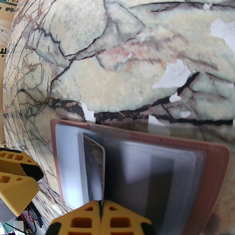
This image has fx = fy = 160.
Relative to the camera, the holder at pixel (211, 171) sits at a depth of 0.064 m.
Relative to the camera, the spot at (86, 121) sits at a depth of 0.133 m.
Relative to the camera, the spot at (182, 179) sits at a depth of 0.074 m.
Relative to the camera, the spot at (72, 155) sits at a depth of 0.135 m.
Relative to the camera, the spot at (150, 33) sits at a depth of 0.086 m.
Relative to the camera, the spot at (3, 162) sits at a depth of 0.131 m.
